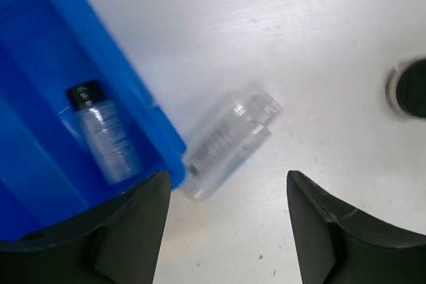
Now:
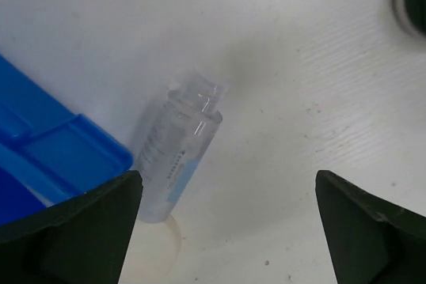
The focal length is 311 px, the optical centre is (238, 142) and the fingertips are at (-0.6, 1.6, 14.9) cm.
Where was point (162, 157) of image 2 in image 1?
[227, 147]
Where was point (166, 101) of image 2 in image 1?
[235, 108]
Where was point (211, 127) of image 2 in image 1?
[265, 134]
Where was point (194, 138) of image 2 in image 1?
[252, 139]
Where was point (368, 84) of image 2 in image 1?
[362, 133]
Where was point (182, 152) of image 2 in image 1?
[243, 147]
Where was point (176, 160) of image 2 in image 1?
[237, 152]
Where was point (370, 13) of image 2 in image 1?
[373, 90]
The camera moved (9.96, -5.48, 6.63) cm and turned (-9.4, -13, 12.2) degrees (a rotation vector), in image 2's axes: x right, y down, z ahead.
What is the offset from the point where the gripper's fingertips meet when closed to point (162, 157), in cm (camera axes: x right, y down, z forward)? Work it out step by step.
In image 1: (227, 147)
Lens distortion: small
Corrected for the turn = (227, 147) rotated by (9.4, 13, -12.2) degrees = (294, 90)
Disparity in x = 294 - 162 = 132 px
Pixels from centre = 294 - 238 = 56 px
Depth = (focal length × move right - pixels from centre × move ahead) / disparity = (311 × 9.96 - 56 × 6.63) / 132 = (3097.56 - 371.28) / 132 = 2726.28 / 132 = 20.7 cm
Right of the camera = (x - centre x) × depth / focal length = (162 - 238) × 20.7 / 311 = -5.1 cm
Down from the camera = (y - centre y) × depth / focal length = (157 - 142) × 20.7 / 311 = 1.0 cm
Offset = (right, down, depth) - fingertips = (-5.1, 1.0, 20.7) - (-0.6, 1.6, 14.9) = (-4.5, -0.6, 5.8) cm
Would closing now pinch that exact spot? no
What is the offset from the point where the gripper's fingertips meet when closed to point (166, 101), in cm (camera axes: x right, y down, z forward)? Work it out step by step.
In image 1: (235, 108)
Lens distortion: small
Corrected for the turn = (235, 108) rotated by (9.4, 13, -12.2) degrees = (294, 48)
Disparity in x = 294 - 166 = 128 px
Pixels from centre = 294 - 238 = 56 px
Depth = (focal length × move right - pixels from centre × move ahead) / disparity = (311 × 9.96 - 56 × 6.63) / 128 = (3097.56 - 371.28) / 128 = 2726.28 / 128 = 21.3 cm
Right of the camera = (x - centre x) × depth / focal length = (166 - 238) × 21.3 / 311 = -4.9 cm
Down from the camera = (y - centre y) × depth / focal length = (101 - 142) × 21.3 / 311 = -2.8 cm
Offset = (right, down, depth) - fingertips = (-4.9, -2.8, 21.3) - (-0.6, 1.6, 14.9) = (-4.3, -4.4, 6.4) cm
Would closing now pinch that exact spot? no
